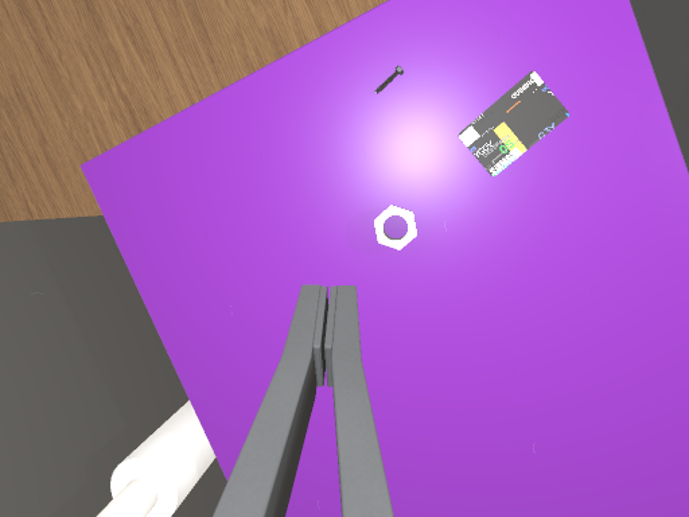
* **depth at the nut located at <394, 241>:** 15.6 in.
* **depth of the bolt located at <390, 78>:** 15.3 in.
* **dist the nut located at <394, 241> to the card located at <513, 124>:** 6.1 in.
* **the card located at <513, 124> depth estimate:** 15.0 in.
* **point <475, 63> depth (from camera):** 14.9 in.
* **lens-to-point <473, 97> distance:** 15.1 in.
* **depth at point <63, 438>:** 21.2 in.
